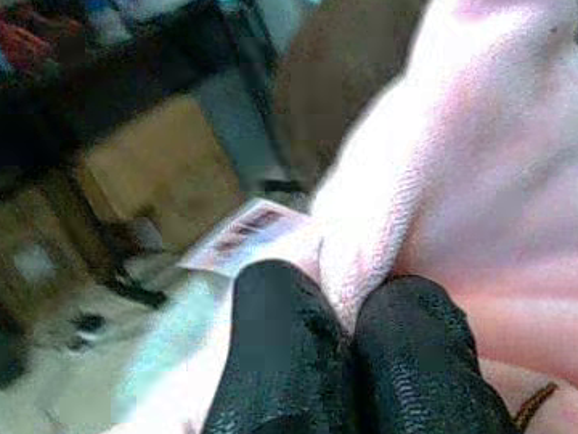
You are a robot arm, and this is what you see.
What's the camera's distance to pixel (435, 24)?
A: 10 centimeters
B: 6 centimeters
A
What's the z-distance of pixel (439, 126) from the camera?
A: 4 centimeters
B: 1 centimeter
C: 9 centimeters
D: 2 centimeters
C
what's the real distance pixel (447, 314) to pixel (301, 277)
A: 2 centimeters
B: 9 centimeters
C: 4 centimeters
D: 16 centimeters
A
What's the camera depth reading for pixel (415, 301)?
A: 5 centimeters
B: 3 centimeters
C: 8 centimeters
C
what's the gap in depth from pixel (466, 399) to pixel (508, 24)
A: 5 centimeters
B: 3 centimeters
B
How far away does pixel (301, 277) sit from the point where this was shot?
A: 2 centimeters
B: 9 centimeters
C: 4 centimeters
B
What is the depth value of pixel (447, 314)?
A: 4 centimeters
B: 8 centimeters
B
